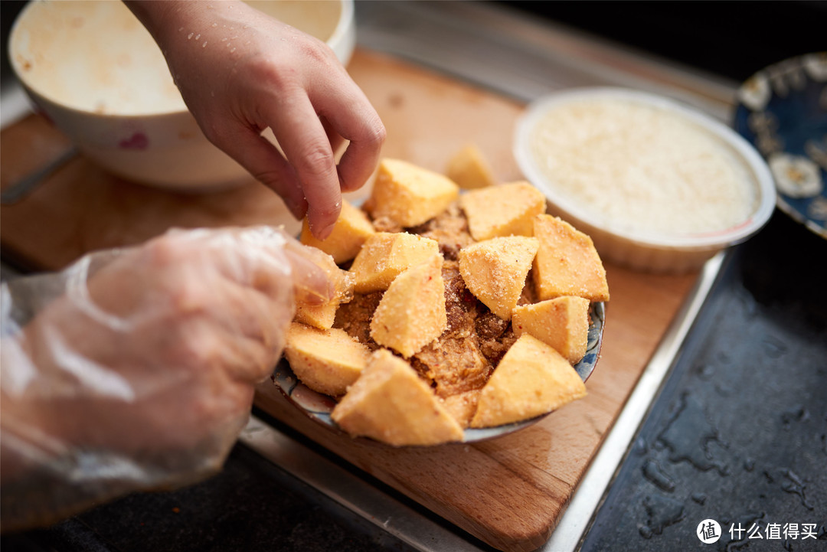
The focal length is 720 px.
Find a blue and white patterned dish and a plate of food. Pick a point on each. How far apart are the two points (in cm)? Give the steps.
Blue and white patterned dish: pixel (327, 404), depth: about 34.2 cm
Plate of food: pixel (448, 314), depth: about 36.6 cm
Gap across the image: about 7.2 cm
Depth gap = 36.6 - 34.2 = 2.4 cm
Total distance = sqrt(gap across the image^2 + depth gap^2) = sqrt(7.2^2 + 2.4^2) = 7.6 cm
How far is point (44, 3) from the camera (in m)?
0.500
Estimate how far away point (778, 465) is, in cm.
41.2
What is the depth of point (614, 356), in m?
0.442
